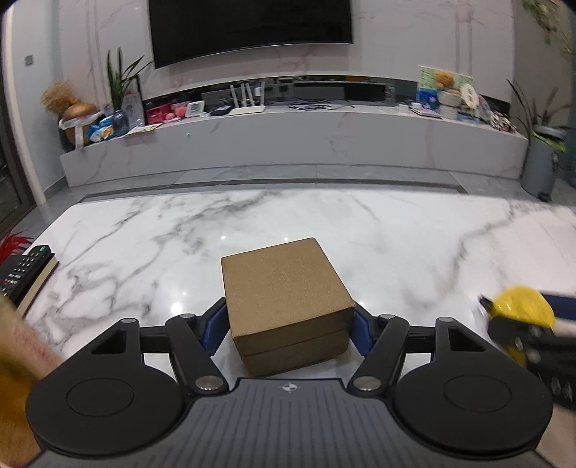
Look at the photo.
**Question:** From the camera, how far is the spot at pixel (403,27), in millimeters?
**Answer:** The depth is 1073 millimeters.

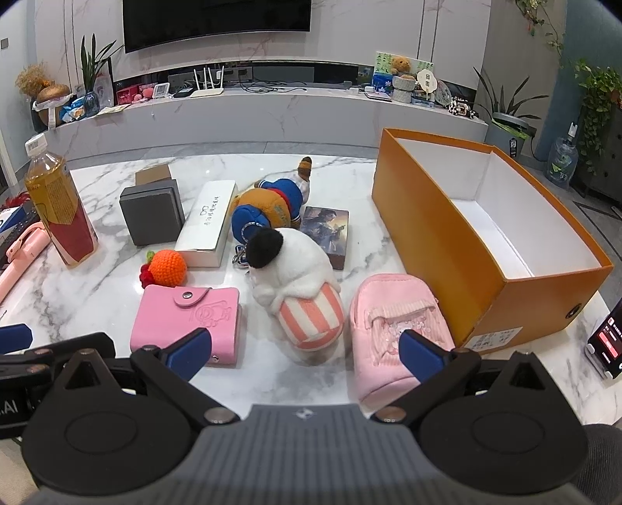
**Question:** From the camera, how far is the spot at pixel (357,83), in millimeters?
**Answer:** The depth is 1598 millimeters.

